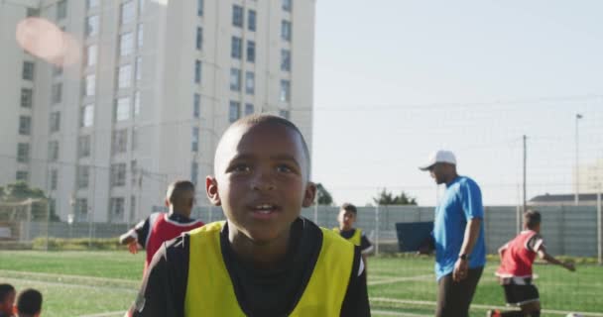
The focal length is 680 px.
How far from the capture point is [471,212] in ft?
18.9

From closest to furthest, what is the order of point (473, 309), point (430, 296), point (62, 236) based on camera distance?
1. point (473, 309)
2. point (430, 296)
3. point (62, 236)

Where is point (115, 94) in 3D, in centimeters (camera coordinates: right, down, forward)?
(-1344, -462, 4900)

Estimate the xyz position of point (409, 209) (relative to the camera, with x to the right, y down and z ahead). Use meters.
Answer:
(4.34, 2.06, 27.38)

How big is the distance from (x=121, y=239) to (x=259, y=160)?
467 centimetres

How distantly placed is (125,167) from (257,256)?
44575 millimetres

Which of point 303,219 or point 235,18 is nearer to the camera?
point 303,219

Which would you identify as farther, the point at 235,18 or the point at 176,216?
the point at 235,18

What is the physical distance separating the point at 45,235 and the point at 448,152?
27.7 metres

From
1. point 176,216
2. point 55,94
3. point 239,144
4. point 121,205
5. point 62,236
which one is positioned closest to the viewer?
point 239,144

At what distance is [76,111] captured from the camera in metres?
51.7

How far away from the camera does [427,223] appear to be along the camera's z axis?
20.6ft

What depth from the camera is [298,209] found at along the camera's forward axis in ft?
6.08

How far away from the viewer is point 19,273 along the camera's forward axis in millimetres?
14086

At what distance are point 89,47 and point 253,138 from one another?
5309 cm

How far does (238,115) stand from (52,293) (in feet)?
133

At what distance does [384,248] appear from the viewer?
1016 inches

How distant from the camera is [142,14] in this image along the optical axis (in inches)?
1881

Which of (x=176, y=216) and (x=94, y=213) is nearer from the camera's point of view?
(x=176, y=216)

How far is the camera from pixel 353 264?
197 cm

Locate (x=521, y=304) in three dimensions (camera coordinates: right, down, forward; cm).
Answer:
(254, 169, 784)

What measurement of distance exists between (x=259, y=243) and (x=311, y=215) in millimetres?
25670

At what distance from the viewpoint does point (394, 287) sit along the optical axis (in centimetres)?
1272
